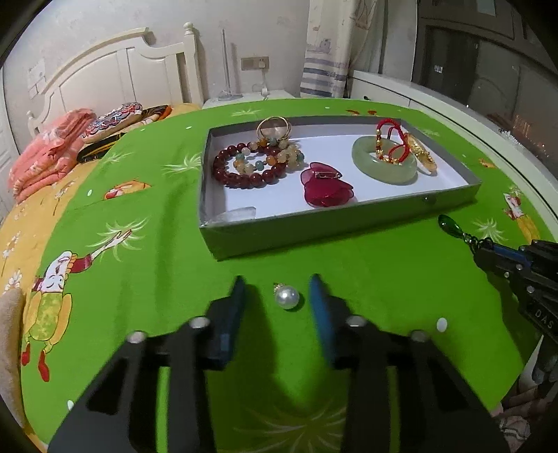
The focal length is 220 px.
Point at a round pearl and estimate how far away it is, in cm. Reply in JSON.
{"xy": [287, 296], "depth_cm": 11.6}
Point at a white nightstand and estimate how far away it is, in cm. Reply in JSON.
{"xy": [276, 93], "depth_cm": 111.8}
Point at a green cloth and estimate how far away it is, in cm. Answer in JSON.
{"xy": [405, 276], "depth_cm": 13.1}
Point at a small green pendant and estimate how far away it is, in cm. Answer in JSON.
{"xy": [446, 222], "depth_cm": 15.8}
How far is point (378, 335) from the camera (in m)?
0.067
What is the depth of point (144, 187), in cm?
20.9
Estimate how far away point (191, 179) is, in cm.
21.2
